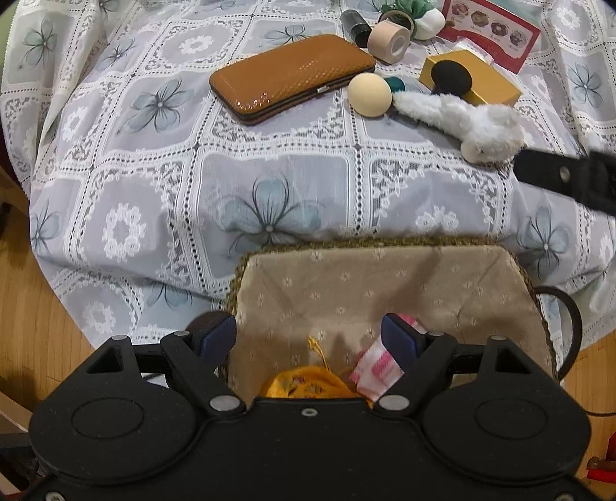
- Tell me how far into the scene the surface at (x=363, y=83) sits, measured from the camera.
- Estimated at 20.0 cm.
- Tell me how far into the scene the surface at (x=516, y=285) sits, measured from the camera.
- Estimated at 19.6 cm.
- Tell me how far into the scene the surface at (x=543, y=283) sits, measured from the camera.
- Estimated at 21.6 cm.
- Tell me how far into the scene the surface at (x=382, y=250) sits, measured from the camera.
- Estimated at 21.1 cm.
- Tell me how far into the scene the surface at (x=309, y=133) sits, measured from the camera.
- Estimated at 20.9 cm.
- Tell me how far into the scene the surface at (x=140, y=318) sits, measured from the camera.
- Estimated at 24.2 cm.
